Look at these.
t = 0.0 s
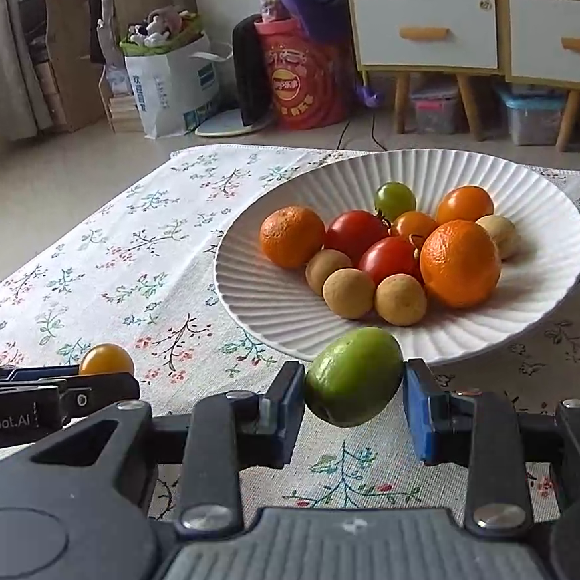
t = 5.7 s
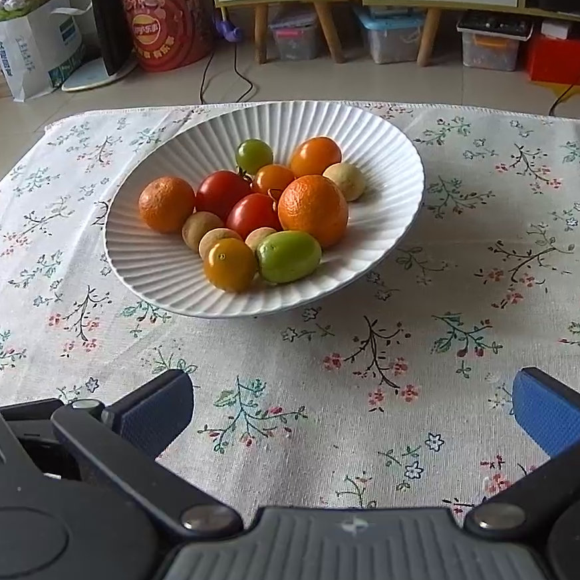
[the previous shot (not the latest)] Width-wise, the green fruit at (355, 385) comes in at 32 millimeters.
